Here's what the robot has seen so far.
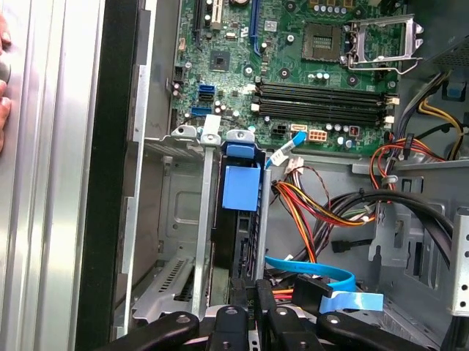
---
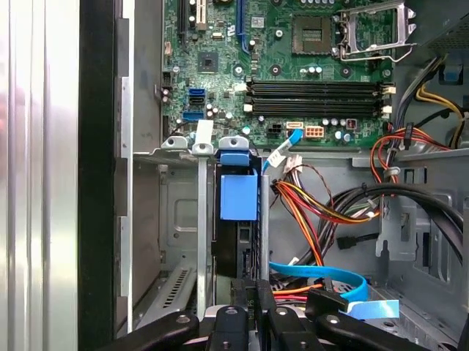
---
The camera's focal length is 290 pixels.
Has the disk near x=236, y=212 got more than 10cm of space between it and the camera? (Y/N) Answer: Y
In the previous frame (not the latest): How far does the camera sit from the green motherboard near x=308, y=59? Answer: That's 31.3cm.
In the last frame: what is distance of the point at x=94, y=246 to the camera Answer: I'd say 15.1cm.
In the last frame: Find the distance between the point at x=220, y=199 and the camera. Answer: Estimated at 16.9cm.
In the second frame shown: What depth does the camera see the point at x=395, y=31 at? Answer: 29.1cm or so.
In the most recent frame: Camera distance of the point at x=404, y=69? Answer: Maybe 31.4cm.
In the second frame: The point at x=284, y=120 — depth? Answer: 30.4cm from the camera.
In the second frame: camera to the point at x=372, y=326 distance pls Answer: I'd estimate 9.7cm.
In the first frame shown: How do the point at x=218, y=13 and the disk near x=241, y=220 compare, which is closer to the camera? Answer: That would be the disk near x=241, y=220.
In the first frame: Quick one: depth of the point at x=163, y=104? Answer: 29.2cm.
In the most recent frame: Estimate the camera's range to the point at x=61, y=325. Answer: 32.8cm or so.
